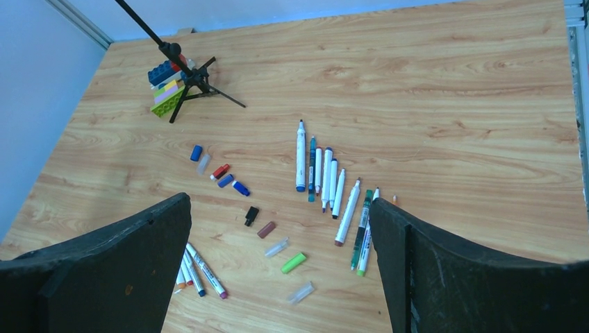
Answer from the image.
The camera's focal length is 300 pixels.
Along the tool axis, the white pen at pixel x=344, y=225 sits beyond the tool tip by 13 cm.
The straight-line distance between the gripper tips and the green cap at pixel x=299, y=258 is 32 cm.
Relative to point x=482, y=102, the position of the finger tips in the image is lower.
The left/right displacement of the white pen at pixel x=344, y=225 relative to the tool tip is 8 cm to the right.
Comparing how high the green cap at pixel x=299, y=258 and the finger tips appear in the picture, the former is lower.
